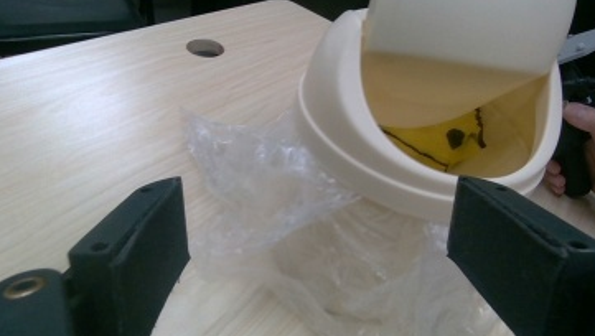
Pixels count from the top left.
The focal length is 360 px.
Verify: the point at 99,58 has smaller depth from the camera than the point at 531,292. no
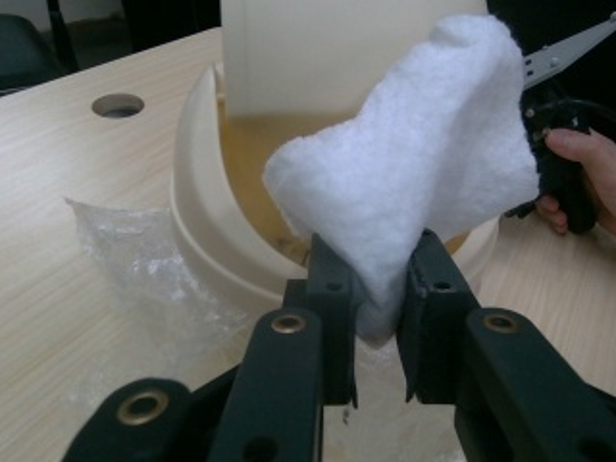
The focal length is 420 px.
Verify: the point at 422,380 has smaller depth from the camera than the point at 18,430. yes
